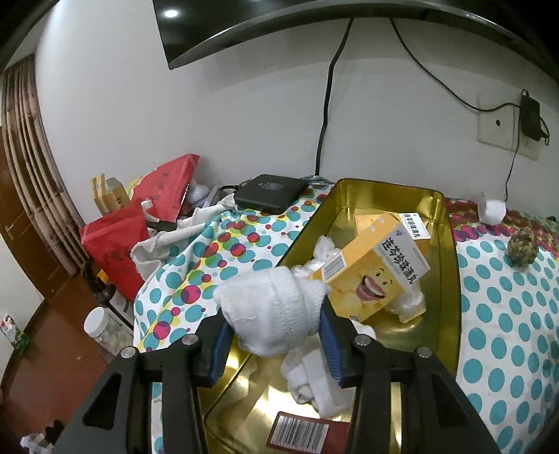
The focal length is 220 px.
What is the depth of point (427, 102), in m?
0.22
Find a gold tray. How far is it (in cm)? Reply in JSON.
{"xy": [241, 407], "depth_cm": 13.6}
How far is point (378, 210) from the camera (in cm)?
29.2
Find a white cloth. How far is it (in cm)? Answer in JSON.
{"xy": [272, 309], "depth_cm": 9.3}
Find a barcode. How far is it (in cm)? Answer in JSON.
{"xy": [336, 264], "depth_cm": 15.7}
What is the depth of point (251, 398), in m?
0.14
